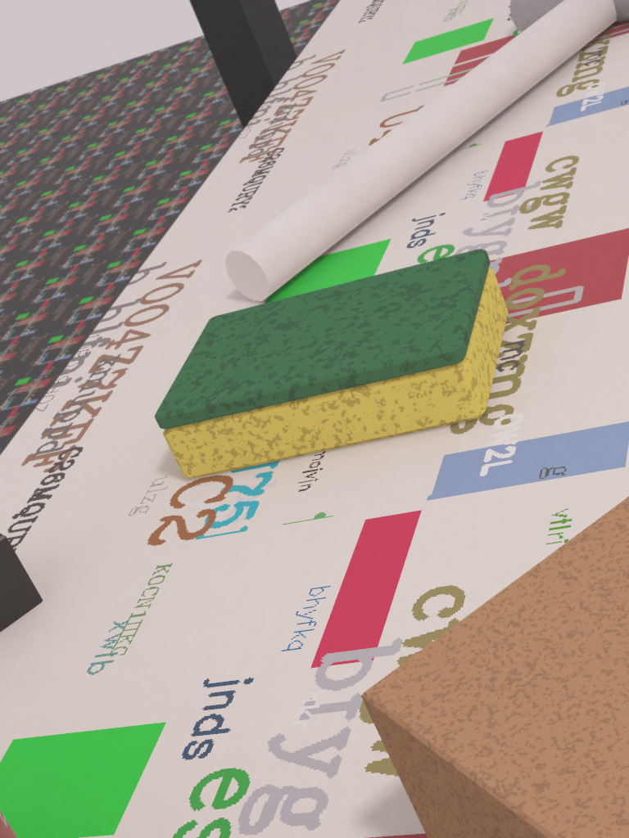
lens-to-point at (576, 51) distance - 74.2 cm
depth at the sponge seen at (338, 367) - 47.7 cm
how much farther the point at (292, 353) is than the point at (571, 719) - 22.9 cm
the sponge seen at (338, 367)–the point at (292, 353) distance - 2.8 cm
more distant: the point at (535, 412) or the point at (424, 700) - the point at (535, 412)
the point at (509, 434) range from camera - 45.6 cm
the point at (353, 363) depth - 47.5 cm
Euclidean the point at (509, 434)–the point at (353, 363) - 5.6 cm
